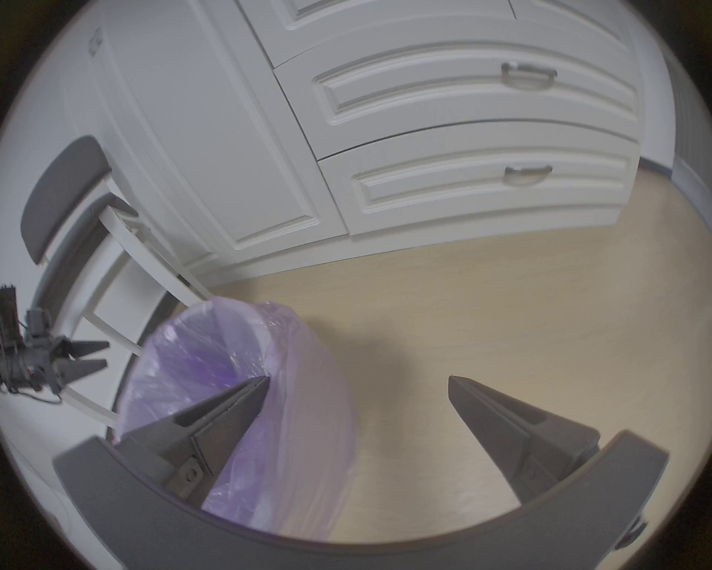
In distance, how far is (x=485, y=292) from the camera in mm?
327

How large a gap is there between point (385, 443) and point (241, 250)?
585 mm

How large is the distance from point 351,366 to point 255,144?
1.497ft

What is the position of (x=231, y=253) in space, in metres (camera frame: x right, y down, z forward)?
(-0.389, -0.100, 0.536)

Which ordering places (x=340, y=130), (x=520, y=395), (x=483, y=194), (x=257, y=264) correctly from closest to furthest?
(x=520, y=395) < (x=340, y=130) < (x=483, y=194) < (x=257, y=264)

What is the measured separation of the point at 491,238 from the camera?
1.315 ft

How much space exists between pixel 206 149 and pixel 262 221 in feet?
0.71

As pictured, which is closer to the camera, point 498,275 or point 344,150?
point 344,150

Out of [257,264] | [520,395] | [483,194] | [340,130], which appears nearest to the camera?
[520,395]

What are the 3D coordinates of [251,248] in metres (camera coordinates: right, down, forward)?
(-0.305, -0.107, 0.512)

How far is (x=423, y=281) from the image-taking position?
1.301 ft

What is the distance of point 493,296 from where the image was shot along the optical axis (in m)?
0.32

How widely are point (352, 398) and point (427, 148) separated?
44.3 cm

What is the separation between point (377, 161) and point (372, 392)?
39.7cm

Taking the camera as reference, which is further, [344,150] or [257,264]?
[257,264]

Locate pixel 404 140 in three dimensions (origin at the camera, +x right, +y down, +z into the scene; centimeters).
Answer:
(8.2, -24.4, 27.2)

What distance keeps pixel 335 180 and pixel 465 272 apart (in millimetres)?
325

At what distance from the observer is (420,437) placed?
0.22 m

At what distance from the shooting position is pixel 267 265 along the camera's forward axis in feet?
1.91

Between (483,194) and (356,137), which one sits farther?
(483,194)

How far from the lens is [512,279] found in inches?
12.62

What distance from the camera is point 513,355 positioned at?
242mm

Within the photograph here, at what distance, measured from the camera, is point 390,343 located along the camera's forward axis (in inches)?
13.21
